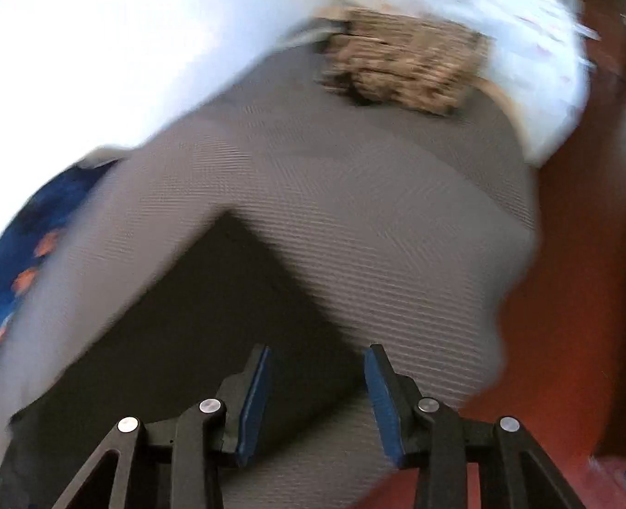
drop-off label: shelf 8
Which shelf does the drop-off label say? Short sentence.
The drop-off label says shelf 8.
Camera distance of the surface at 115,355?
19.3 cm
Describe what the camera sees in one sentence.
A two-finger gripper is over a grey textured surface with a flat black piece lying on it, a brown woven-looking object near the top, and a reddish surface on the right.
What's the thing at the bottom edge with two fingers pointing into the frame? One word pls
Gripper
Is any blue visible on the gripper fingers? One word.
Yes
